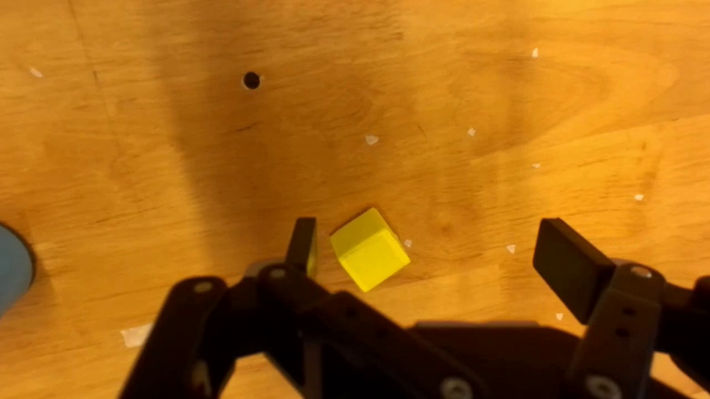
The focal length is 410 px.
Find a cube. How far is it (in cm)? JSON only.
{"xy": [371, 252], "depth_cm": 23.8}
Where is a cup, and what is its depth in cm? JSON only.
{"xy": [11, 269], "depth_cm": 22.4}
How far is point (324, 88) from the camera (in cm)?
23.5
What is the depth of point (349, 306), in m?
0.09
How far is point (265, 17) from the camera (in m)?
0.22
